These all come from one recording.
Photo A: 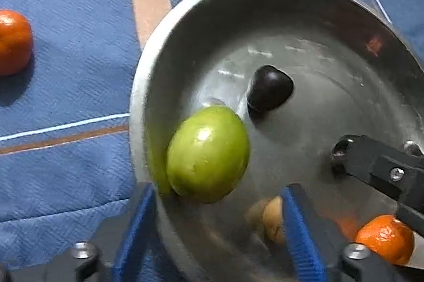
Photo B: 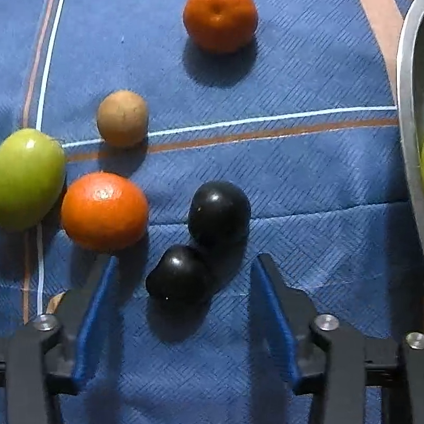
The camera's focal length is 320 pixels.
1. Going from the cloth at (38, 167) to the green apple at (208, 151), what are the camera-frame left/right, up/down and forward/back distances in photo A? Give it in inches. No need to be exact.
4 inches to the right; 0 inches up; 0 inches back.
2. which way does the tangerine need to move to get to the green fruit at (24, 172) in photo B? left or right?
Left.
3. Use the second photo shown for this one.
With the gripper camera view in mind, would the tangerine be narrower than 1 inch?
No.
